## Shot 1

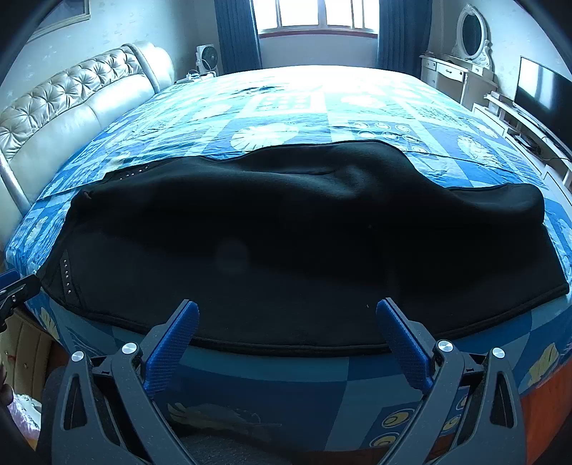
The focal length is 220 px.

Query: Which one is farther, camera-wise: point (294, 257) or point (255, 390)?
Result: point (294, 257)
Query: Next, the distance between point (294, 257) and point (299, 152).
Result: approx. 12.8 cm
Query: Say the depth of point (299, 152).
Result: approx. 23.9 cm
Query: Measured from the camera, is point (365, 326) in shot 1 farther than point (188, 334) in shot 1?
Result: yes
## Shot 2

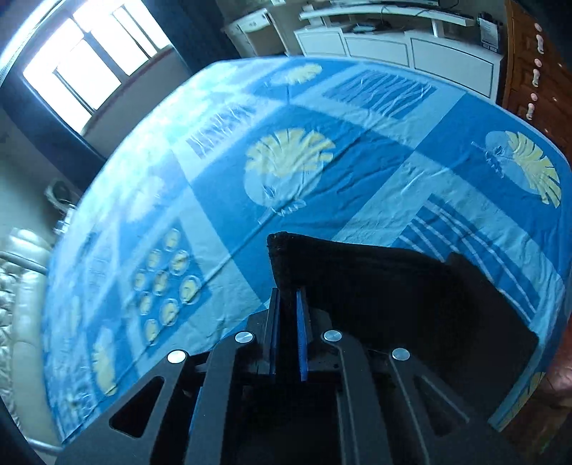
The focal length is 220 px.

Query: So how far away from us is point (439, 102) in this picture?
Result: approx. 22.0 cm
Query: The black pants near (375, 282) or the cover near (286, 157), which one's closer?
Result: the black pants
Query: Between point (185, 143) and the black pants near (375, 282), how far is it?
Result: approx. 49.9 cm
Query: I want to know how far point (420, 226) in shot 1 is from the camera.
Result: approx. 18.3 cm
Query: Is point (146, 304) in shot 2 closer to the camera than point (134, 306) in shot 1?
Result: no
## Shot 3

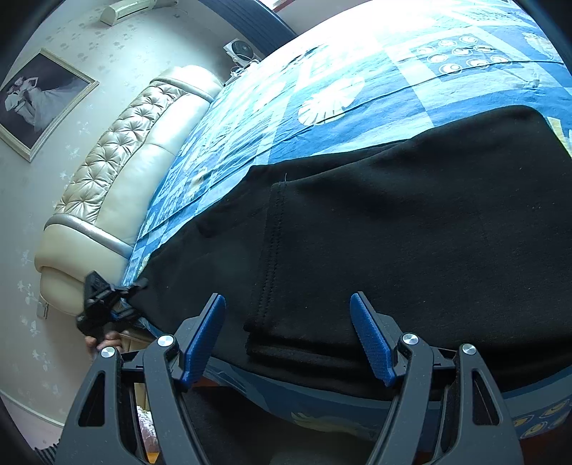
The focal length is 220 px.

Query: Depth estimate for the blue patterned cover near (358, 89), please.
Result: approx. 24.8 cm
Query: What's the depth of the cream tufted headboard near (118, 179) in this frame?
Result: approx. 87.4 cm
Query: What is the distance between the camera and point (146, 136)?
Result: approx. 102.1 cm
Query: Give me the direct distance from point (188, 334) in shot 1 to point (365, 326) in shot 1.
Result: approx. 11.9 cm
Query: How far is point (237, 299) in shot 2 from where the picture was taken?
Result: approx. 21.0 cm
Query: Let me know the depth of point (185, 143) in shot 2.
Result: approx. 44.1 cm
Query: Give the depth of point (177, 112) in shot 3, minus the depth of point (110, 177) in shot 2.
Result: 43.9 cm
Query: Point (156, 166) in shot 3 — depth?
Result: approx. 102.4 cm
